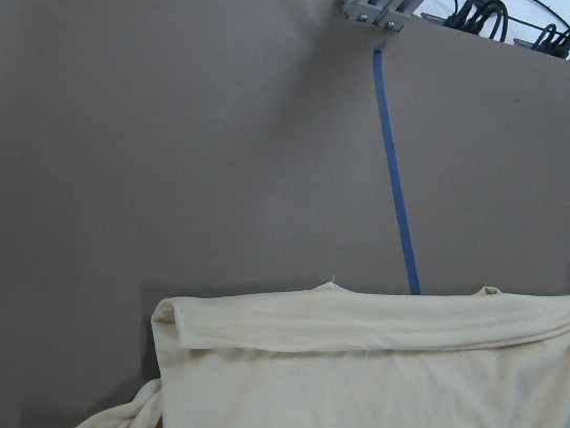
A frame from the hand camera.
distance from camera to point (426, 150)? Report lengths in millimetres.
roughly 460 mm
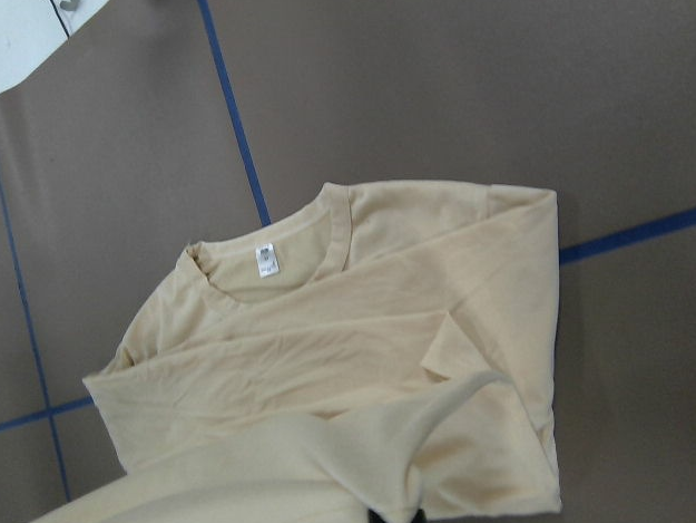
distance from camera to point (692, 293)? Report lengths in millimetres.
roughly 300 mm
